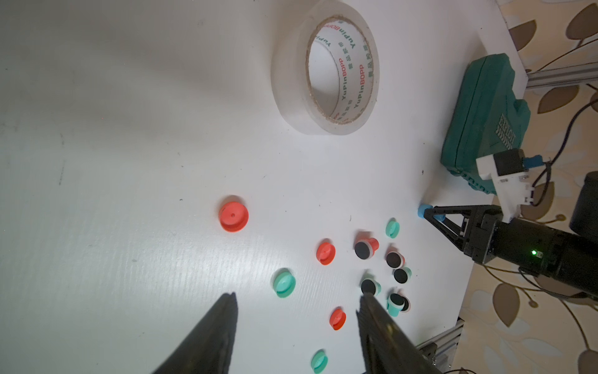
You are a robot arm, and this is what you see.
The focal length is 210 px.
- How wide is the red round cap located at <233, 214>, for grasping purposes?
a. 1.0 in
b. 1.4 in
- a
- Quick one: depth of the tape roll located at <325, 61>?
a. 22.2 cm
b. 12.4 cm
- a
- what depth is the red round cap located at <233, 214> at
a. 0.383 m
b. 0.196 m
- b
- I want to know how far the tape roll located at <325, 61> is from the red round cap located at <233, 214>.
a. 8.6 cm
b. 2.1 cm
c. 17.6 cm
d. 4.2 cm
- c
